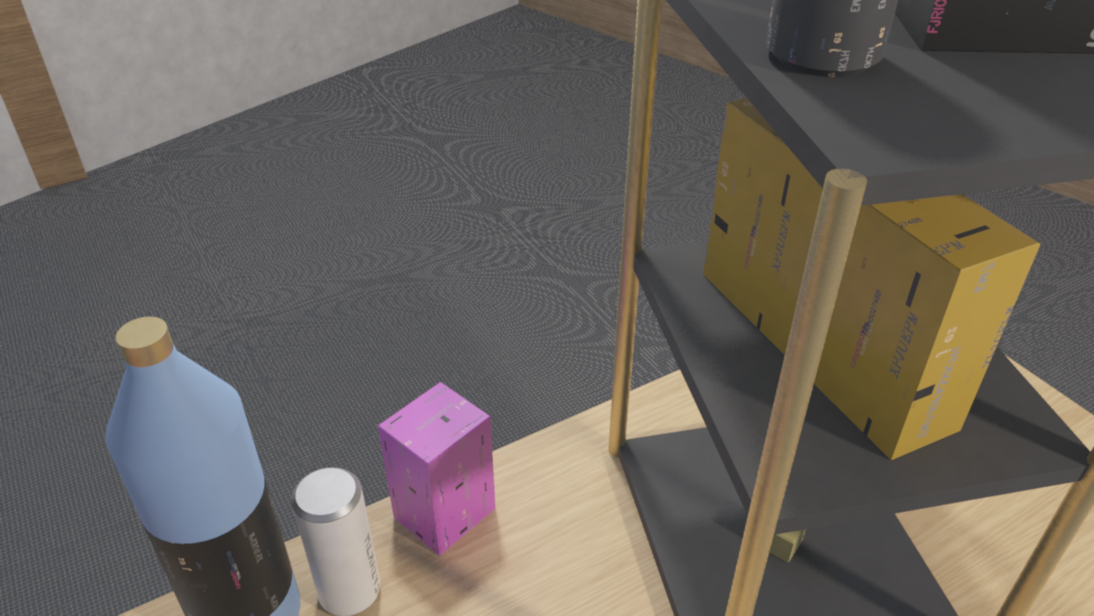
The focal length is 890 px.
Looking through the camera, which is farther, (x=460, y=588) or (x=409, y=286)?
(x=409, y=286)

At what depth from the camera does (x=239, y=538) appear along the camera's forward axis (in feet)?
2.097

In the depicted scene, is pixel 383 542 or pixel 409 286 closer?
pixel 383 542

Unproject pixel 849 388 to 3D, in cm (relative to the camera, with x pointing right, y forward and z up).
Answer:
(19.5, 57.6, -5.2)

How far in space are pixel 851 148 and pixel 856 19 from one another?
0.246ft

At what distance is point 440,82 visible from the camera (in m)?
3.546

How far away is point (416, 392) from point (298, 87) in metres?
1.799

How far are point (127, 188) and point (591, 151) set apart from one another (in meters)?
1.553

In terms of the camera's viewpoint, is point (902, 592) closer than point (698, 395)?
No

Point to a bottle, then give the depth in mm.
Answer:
(197, 481), 587 mm

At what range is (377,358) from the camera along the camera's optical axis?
7.533ft

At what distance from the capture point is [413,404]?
76.8 cm

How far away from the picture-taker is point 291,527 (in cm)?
188.8

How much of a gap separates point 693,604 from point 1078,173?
473 millimetres

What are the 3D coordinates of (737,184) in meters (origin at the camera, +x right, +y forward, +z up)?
(0.134, 0.629, 0.087)

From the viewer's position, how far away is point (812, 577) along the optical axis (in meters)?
0.762

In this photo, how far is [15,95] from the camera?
8.957 ft

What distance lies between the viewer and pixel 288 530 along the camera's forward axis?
1882 mm
